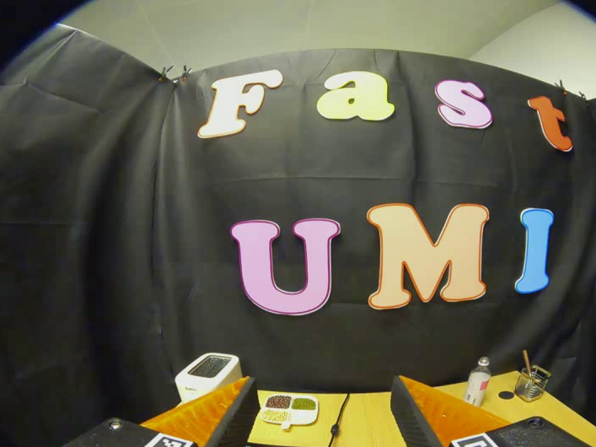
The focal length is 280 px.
### What distance separates point (x=485, y=218) from the camera (mm)?
About 621 mm

### how far apart the small bottle seen at (x=478, y=380) and the white toaster seen at (x=207, y=374)
[mm]
About 673 mm

### Find which of point (x=413, y=142) and the small bottle seen at (x=478, y=380) lies farther from the camera.
Point (x=413, y=142)

### What's the depth to point (x=292, y=172) (mm)?
About 722 mm

### Depth estimate for the white toaster seen at (x=207, y=374), please. [mm]
About 544 mm

### the depth at point (x=287, y=428) (mm)?
About 471 mm

### Need depth of point (x=239, y=312) from the camera. [mm]
About 714 mm

### How far does point (x=105, y=241) lie from the point of view of this shot (mm)?
About 636 mm

